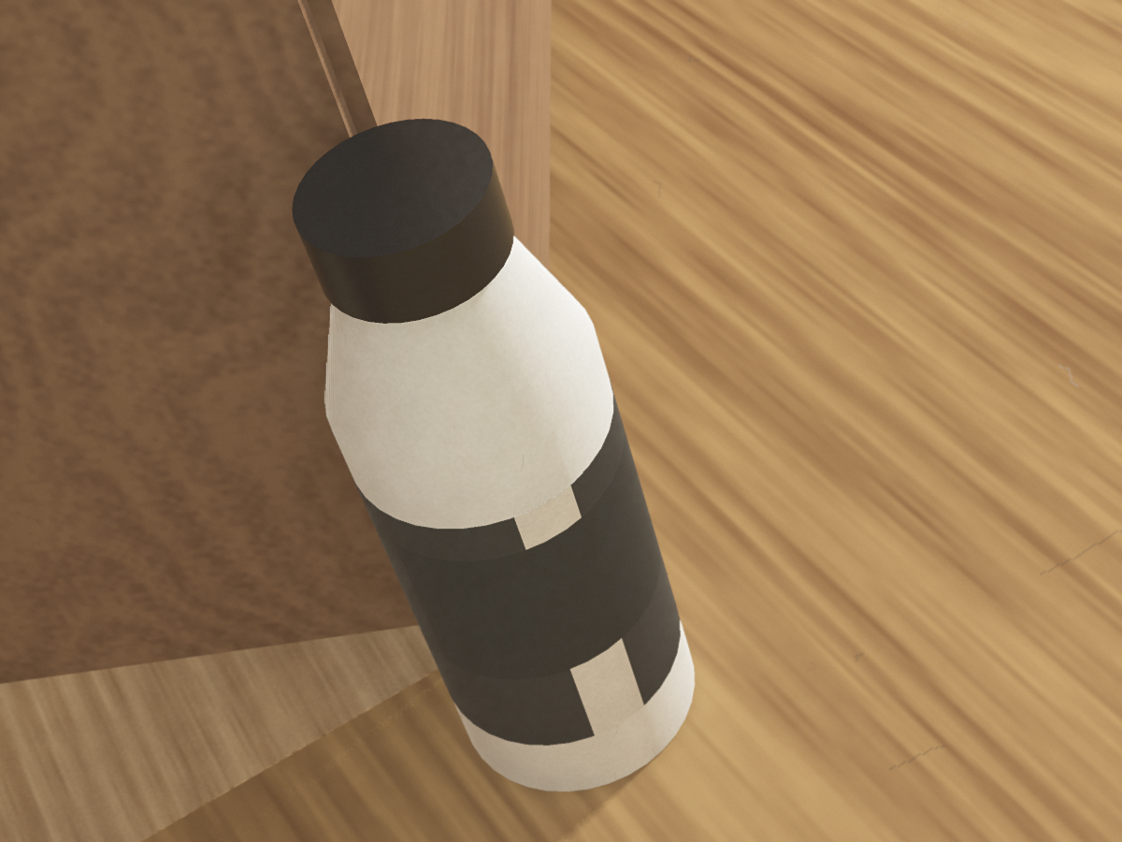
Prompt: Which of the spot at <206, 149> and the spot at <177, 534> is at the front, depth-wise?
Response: spot at <206, 149>

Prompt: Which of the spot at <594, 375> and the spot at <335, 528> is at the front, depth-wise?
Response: spot at <594, 375>

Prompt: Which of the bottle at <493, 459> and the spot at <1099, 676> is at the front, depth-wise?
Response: bottle at <493, 459>

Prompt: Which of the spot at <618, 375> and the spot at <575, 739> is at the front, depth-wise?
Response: spot at <575, 739>

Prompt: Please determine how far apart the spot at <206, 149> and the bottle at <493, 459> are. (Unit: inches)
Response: 2.6

